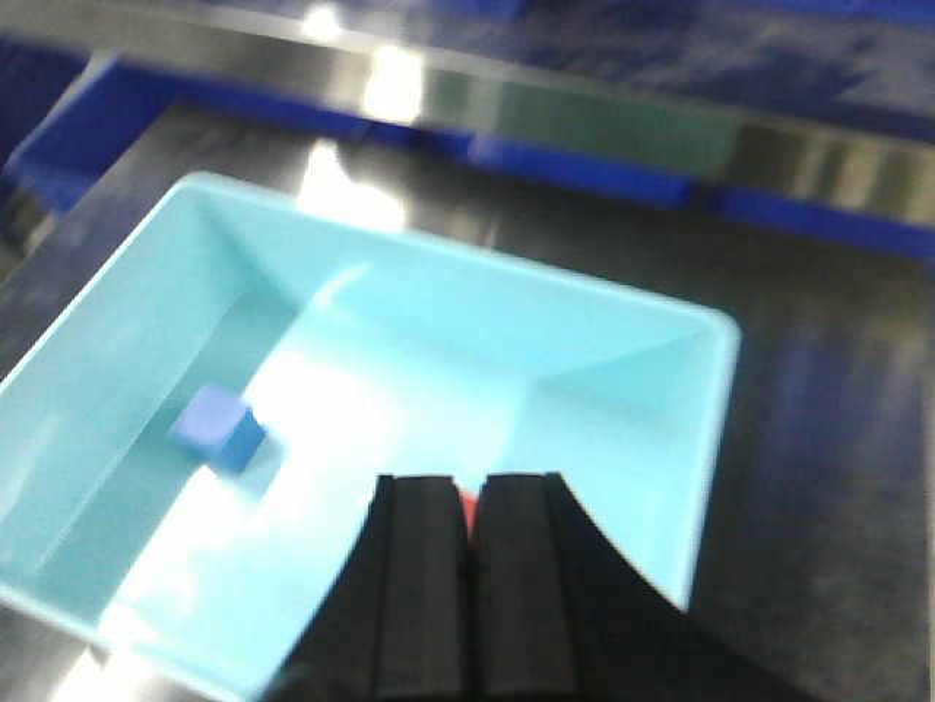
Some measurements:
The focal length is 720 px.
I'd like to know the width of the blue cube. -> 46 mm
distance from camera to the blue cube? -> 389 mm
